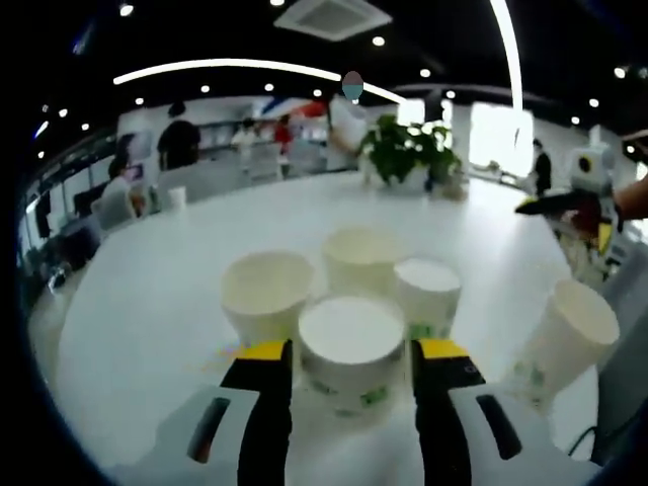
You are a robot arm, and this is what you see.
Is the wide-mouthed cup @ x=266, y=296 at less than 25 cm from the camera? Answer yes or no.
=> yes
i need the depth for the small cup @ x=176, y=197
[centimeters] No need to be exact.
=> 56 cm
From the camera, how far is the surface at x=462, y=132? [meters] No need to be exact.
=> 4.02 m
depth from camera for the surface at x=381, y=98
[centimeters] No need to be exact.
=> 478 cm
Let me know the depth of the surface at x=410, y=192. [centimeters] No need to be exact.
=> 76 cm
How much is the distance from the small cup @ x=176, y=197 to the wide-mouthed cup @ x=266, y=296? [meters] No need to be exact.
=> 0.73 m
